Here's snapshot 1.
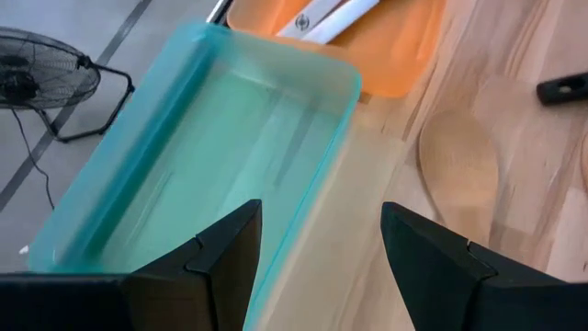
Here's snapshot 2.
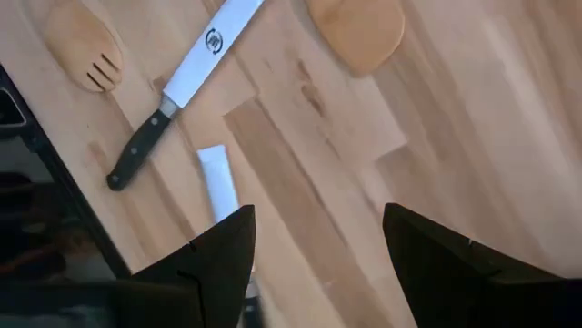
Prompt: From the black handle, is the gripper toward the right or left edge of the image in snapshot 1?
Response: Left.

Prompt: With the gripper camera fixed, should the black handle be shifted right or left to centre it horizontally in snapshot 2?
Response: Right.

